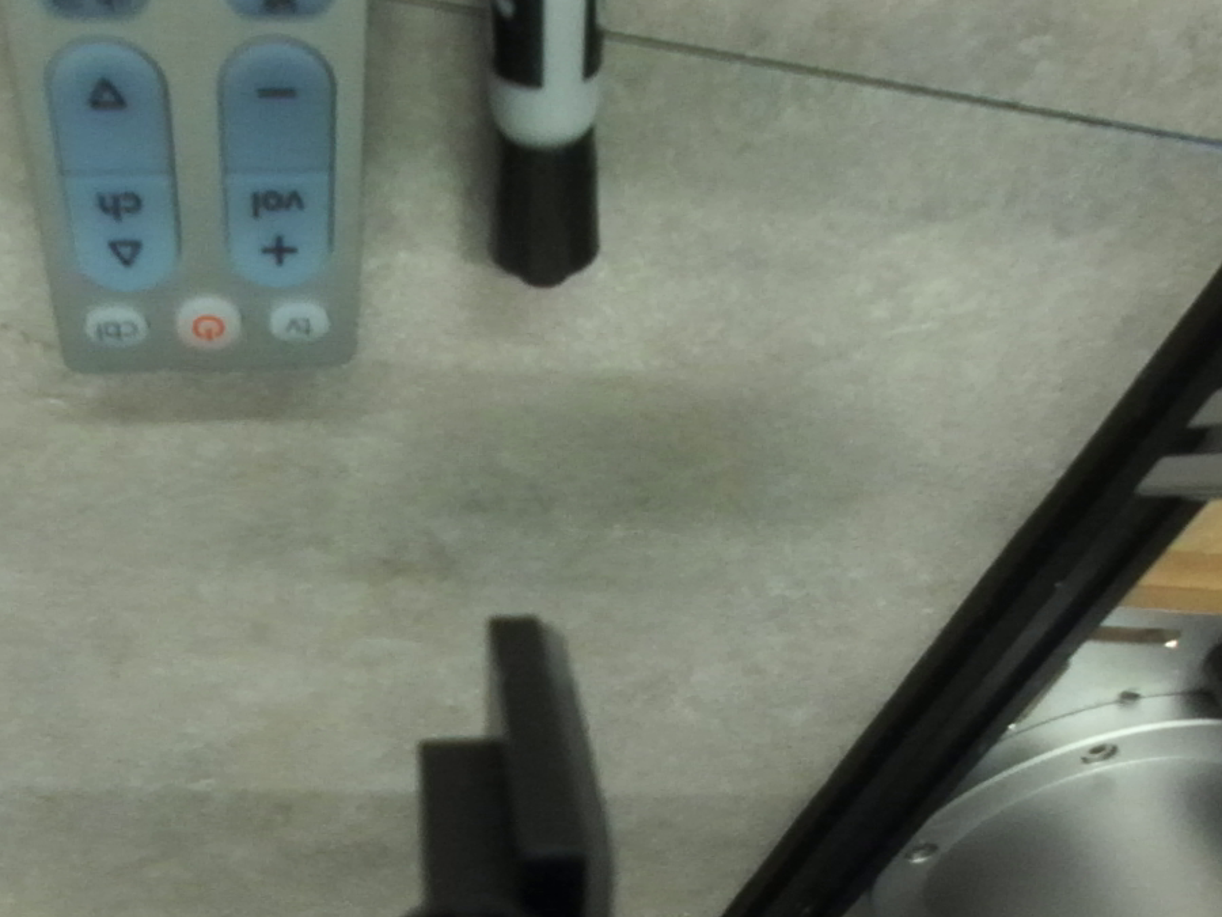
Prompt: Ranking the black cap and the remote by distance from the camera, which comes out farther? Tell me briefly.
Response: Farther: the black cap

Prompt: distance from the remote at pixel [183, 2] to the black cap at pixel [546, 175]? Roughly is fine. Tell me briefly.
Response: About 0.06 m.

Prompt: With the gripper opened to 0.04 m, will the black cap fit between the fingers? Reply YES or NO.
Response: YES.

